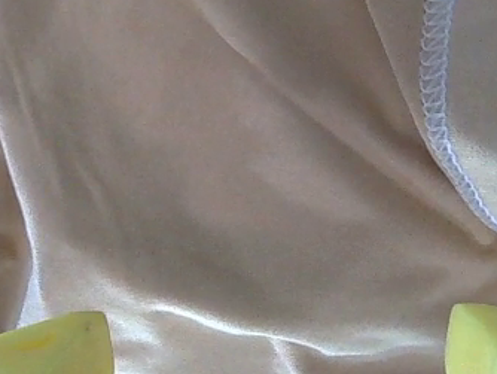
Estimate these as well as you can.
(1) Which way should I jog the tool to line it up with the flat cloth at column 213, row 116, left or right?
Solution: left
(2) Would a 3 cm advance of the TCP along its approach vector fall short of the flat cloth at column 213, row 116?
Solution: yep
